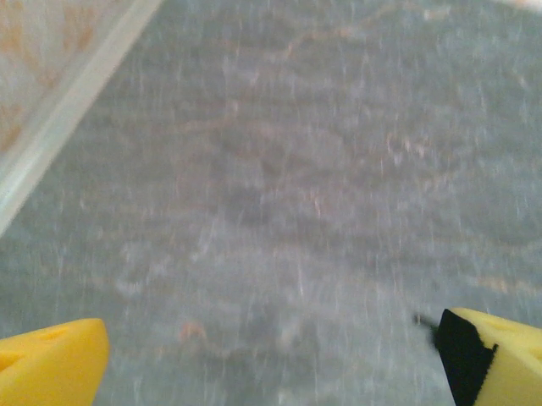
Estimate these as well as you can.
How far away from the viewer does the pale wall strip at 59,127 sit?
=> 30.2 cm
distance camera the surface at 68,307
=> 24.9 cm
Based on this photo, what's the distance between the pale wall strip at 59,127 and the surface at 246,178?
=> 18.0 cm
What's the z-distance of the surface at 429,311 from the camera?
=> 25.3 cm
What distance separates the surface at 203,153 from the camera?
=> 29.3 cm
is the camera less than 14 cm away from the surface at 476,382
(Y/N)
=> Y
